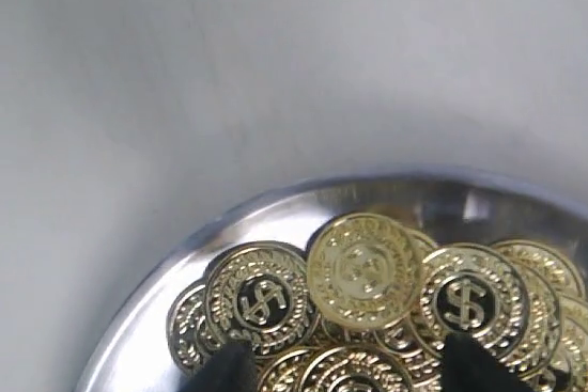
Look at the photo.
direction to move the gold coin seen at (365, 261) to reach the plate seen at (129, 377), left or right: left
The vertical direction in the picture that takes the plate seen at (129, 377) to the gold coin is up.
